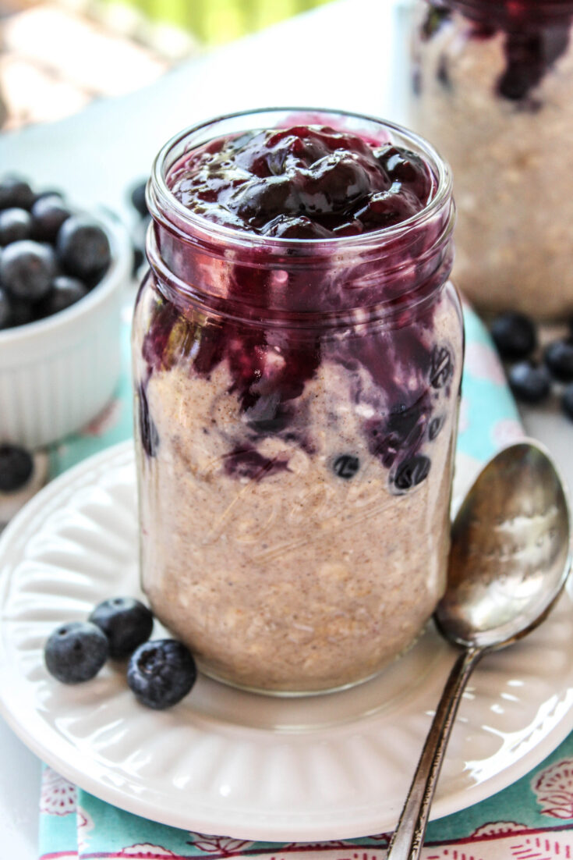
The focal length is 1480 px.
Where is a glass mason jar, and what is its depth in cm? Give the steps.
Pixel: (296, 428)
Edge pixels: (292, 691), (301, 115)
Apparent size = sqrt((301 - 292)^2 + (691 - 115)^2) = 576 px
Physical size ≈ 13.4 cm
Depth = focal length * physical size / apparent size = 1480 * 13.4 / 576 = 34.4 cm
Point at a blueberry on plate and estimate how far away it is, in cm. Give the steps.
Pixel: (160, 673)
Edge pixels: (141, 702), (182, 642)
Apparent size = sqrt((182 - 141)^2 + (702 - 642)^2) = 73 px
Physical size ≈ 1.8 cm
Depth = focal length * physical size / apparent size = 1480 * 1.8 / 73 = 36.5 cm
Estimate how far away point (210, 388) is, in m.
0.334
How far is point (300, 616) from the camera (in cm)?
36.0
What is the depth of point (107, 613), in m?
0.388
